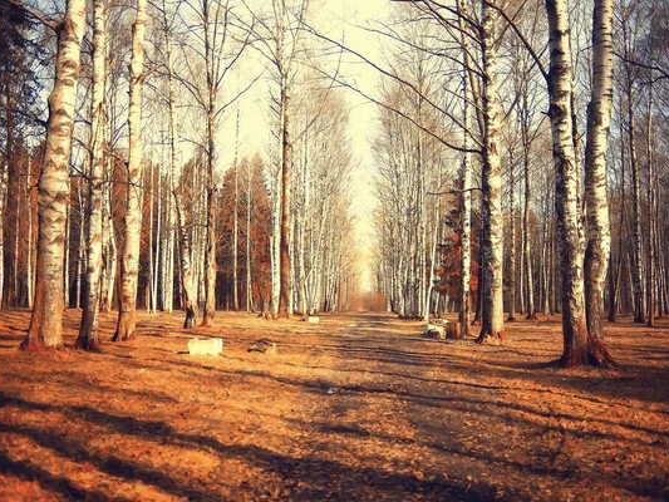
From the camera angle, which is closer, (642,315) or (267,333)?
(267,333)

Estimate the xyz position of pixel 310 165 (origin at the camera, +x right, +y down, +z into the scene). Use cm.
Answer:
(-155, -557, 3332)

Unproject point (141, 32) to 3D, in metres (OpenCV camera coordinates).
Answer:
(-4.34, -4.91, 11.47)

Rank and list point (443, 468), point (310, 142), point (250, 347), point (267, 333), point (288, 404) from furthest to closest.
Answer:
point (310, 142) → point (267, 333) → point (250, 347) → point (288, 404) → point (443, 468)

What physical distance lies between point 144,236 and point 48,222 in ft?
130

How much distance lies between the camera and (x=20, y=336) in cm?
1112

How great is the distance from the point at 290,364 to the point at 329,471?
569cm

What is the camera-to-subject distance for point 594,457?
15.2ft

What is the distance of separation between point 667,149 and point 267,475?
34.8m

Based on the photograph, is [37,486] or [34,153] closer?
[37,486]

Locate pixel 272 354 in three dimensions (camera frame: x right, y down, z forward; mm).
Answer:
(-1314, 2209, 10954)

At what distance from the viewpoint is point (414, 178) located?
29.9 meters

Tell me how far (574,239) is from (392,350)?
491 centimetres

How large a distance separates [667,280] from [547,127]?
92.9 feet

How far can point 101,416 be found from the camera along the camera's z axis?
5.23 m

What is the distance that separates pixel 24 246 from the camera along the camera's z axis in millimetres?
36006

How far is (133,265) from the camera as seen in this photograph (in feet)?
37.5

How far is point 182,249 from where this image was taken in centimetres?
1589

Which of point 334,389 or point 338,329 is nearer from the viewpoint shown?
point 334,389

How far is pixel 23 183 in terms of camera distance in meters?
30.4

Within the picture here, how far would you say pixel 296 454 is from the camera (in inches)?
184

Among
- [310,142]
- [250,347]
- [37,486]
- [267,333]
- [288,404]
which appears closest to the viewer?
[37,486]

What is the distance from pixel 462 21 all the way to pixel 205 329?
38.3 ft
